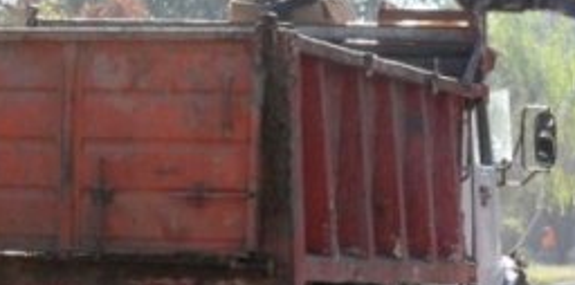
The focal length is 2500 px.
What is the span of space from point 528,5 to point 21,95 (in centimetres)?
493

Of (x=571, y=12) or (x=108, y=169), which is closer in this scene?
(x=108, y=169)

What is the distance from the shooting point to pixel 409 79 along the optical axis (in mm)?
10653

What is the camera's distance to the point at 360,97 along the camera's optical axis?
9954 millimetres

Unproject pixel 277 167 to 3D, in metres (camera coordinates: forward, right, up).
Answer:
(9.11, -0.04, -0.09)

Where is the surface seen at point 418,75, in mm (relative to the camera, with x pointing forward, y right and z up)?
(10749, 563, 289)

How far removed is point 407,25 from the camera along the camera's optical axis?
42.4 ft

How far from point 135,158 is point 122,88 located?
10.4 inches

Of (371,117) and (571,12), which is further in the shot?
(571,12)

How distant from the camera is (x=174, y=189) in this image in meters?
9.22

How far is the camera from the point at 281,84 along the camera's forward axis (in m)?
9.11

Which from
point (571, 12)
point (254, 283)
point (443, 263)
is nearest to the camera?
point (254, 283)

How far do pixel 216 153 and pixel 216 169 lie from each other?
0.19 ft

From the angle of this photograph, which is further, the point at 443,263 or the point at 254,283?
the point at 443,263

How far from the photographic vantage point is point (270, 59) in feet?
29.8

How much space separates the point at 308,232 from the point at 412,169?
142 cm

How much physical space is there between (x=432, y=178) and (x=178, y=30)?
2.04 m

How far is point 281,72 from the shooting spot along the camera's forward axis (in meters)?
9.12

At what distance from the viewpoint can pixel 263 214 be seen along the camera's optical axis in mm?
9101

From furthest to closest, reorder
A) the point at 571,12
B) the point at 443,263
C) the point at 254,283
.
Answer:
the point at 571,12
the point at 443,263
the point at 254,283

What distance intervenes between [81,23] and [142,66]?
102 inches

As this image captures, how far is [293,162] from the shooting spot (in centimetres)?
911

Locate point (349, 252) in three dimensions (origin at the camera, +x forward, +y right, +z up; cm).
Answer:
(986, 24, -43)
